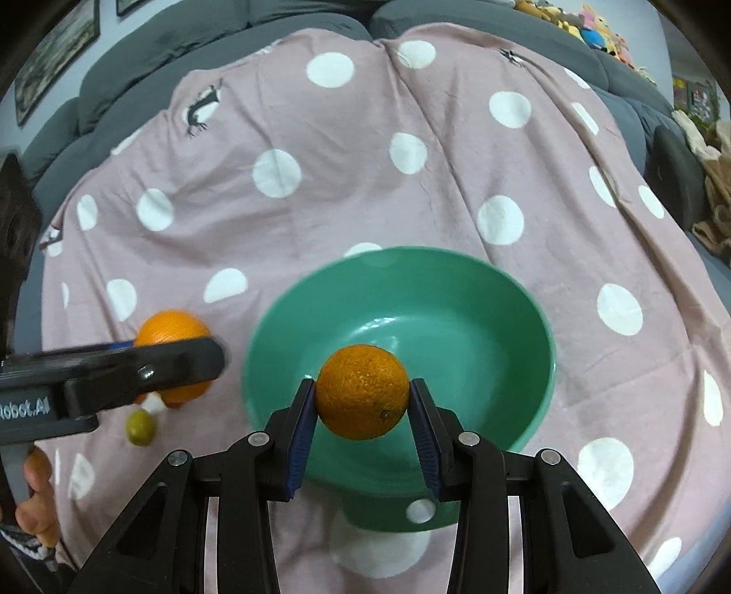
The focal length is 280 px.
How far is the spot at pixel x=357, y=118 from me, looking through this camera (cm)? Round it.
33 cm.
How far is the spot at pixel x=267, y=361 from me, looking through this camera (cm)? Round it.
20 cm.
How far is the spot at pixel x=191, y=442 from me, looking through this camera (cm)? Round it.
22 cm.
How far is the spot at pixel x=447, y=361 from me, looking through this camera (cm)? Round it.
23 cm.
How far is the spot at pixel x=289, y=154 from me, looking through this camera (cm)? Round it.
33 cm.
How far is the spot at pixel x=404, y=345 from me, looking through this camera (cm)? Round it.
26 cm.
